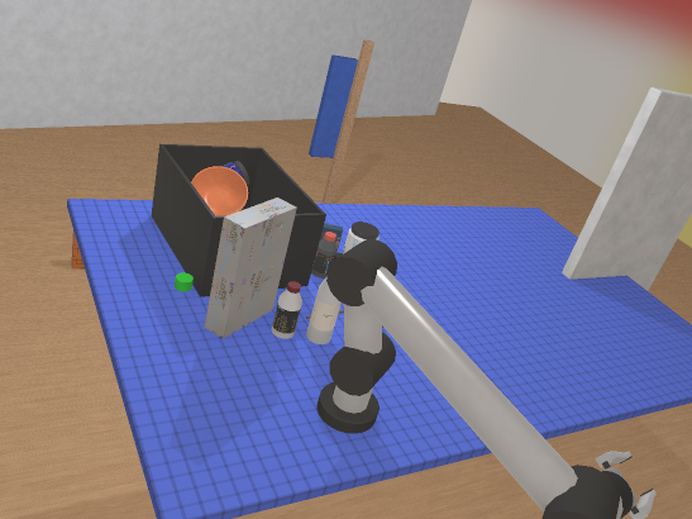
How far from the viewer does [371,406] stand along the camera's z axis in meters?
1.380

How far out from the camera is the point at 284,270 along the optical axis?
171.8cm

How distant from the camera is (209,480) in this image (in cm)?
116.8

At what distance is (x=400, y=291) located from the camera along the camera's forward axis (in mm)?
1181

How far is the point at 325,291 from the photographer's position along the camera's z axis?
1.515 metres

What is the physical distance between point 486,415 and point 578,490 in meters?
0.172

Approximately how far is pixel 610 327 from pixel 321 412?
1.103m

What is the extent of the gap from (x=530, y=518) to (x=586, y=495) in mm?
1663

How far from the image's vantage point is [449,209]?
250.5cm

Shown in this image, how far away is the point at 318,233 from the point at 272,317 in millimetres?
247

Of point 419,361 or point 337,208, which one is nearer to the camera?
point 419,361

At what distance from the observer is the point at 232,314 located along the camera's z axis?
4.898ft

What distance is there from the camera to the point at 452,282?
2008 millimetres

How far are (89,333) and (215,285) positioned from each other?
4.814 feet

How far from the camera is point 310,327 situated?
1574 millimetres

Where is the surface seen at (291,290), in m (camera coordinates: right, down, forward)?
(-0.123, 0.072, 1.516)

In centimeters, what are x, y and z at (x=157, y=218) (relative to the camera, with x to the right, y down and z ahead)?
(-51.8, -11.2, 185.9)

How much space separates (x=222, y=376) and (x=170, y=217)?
550 millimetres

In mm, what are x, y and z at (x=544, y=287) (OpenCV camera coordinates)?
(655, 94, 2136)
